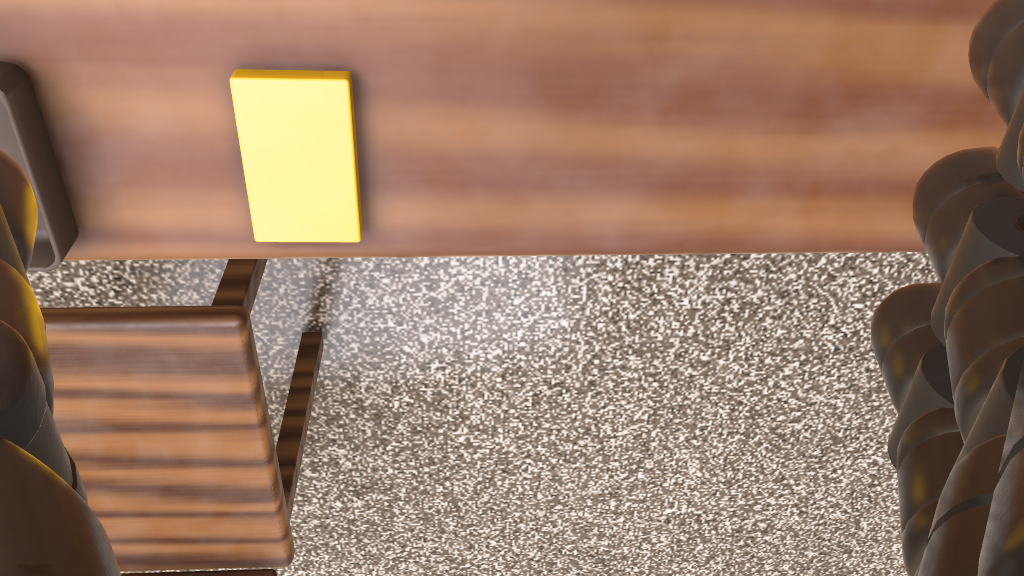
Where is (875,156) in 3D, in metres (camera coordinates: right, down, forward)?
(0.191, -0.069, 0.454)

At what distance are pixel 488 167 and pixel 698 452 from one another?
1379 millimetres

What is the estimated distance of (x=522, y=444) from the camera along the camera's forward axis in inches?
65.89

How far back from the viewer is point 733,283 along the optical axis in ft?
4.835

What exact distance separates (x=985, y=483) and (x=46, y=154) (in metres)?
0.430

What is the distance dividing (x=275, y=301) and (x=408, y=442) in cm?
39.6

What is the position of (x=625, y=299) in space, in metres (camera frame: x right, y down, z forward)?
(0.194, 0.020, 1.481)

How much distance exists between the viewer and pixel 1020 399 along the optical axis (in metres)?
0.073

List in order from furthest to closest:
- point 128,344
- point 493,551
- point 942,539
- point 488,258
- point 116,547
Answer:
point 493,551 → point 488,258 → point 116,547 → point 128,344 → point 942,539

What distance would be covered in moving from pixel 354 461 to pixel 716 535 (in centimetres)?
79.5

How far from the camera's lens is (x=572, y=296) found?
1.471 m

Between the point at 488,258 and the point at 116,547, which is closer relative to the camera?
the point at 116,547

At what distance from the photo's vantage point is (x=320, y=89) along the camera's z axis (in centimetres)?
40.3

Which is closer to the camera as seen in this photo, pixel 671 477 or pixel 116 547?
pixel 116 547

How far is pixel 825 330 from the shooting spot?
1546mm

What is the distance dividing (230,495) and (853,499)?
1.323 metres

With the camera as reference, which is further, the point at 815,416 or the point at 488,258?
the point at 815,416

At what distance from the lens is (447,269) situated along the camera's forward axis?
4.676ft

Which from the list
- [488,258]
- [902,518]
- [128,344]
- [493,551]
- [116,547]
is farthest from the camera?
[493,551]

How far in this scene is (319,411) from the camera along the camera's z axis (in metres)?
1.595

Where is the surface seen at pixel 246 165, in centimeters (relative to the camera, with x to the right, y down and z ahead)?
(-13.0, -6.0, 42.4)

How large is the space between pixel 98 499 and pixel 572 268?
772 mm

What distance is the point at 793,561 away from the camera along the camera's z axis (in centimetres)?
193.7
